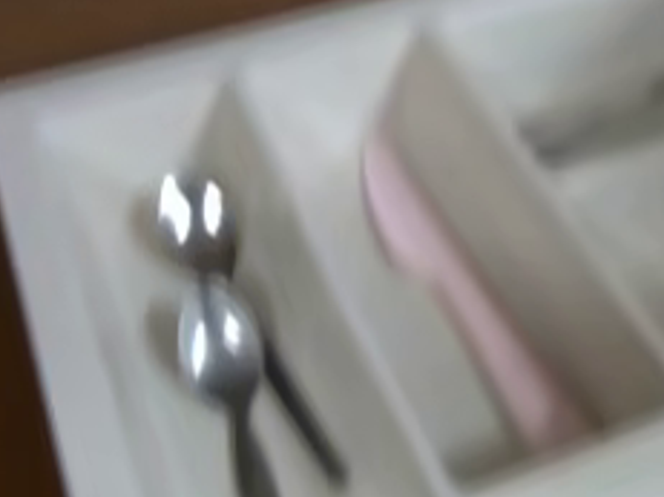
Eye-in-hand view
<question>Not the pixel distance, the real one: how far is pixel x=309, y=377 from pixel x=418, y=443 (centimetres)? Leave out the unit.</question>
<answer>7.3</answer>
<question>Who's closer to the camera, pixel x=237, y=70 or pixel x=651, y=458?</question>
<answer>pixel x=651, y=458</answer>
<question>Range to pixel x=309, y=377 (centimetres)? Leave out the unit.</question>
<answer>32.4</answer>
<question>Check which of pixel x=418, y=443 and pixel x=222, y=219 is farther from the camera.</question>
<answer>pixel x=222, y=219</answer>
